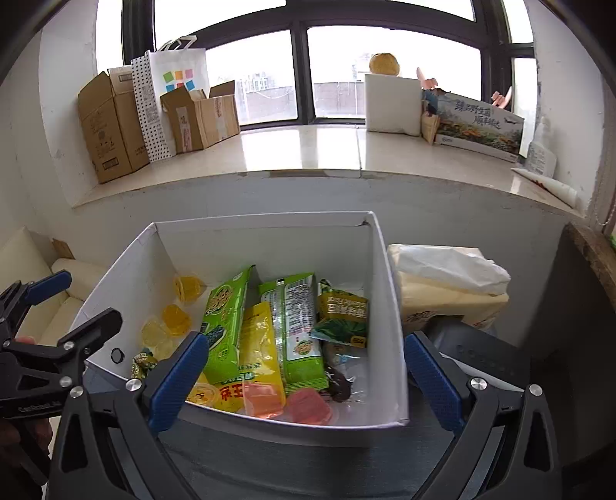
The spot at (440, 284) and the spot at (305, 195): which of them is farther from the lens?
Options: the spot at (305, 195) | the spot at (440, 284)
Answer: the spot at (305, 195)
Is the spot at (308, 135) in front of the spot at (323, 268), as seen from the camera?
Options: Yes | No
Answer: No
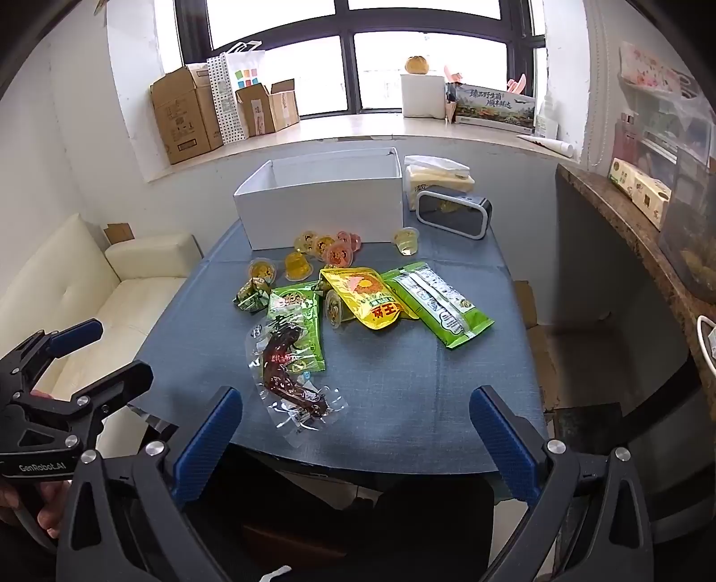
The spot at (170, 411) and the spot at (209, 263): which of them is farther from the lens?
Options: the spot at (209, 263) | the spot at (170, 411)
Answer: the spot at (209, 263)
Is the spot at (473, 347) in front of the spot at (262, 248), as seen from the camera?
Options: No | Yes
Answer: Yes
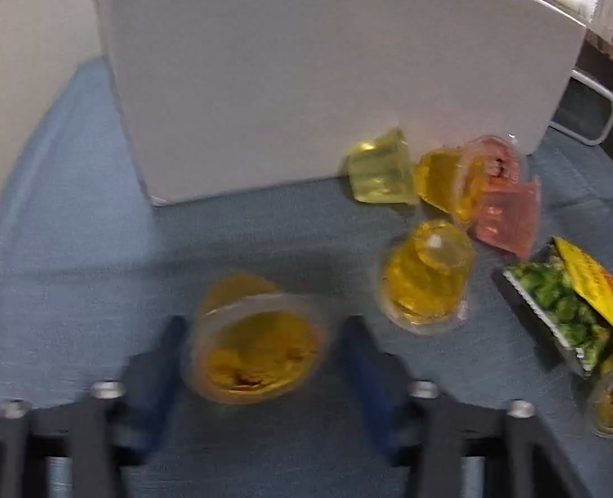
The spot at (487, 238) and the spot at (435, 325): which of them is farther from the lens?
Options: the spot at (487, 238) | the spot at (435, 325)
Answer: the spot at (487, 238)
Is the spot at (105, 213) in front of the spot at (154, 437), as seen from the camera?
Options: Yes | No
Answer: No
